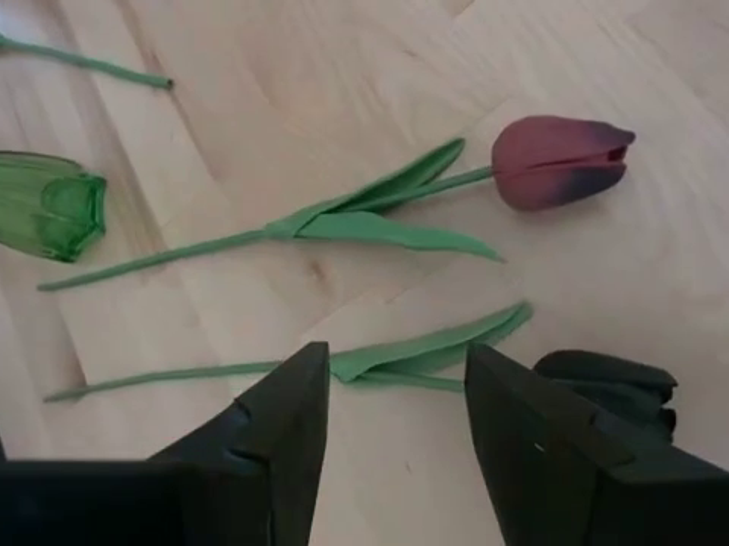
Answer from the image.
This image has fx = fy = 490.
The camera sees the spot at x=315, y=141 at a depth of 24.1 centimetres.
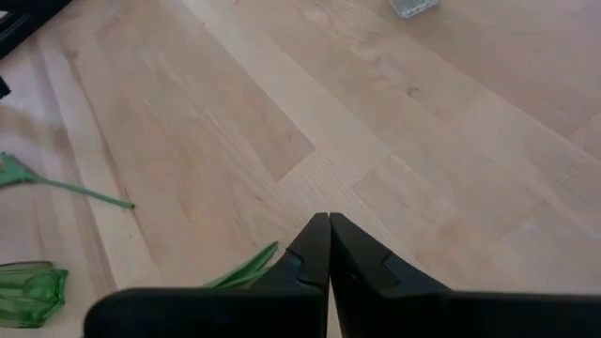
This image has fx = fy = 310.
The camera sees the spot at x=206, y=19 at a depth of 40.4 centimetres.
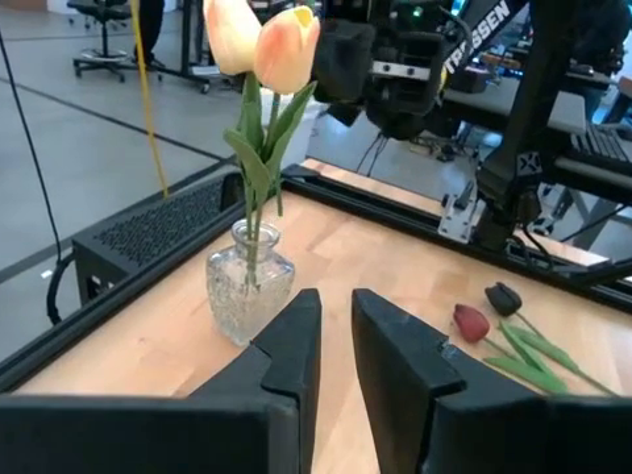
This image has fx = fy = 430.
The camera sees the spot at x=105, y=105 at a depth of 363.9 centimetres.
